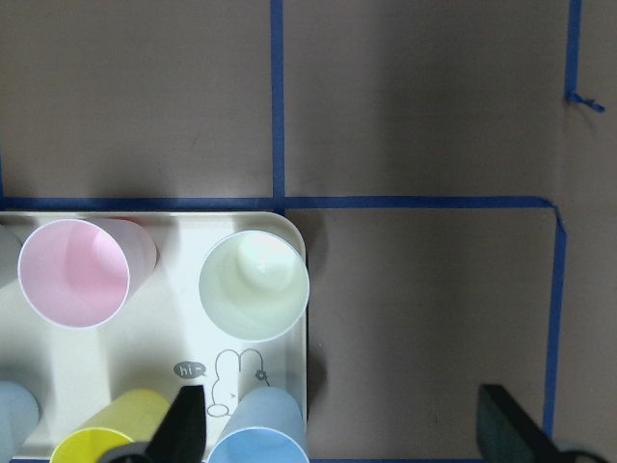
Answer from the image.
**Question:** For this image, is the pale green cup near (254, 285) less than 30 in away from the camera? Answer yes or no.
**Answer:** Yes

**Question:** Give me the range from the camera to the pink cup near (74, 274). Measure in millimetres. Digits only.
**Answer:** 350

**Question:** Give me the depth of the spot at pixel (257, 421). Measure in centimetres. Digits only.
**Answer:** 32.8

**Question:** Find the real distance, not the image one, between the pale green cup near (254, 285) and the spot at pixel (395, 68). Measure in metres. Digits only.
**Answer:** 0.216

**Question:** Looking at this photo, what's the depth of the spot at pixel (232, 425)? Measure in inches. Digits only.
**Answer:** 13.1

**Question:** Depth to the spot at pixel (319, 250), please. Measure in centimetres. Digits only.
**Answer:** 38.5

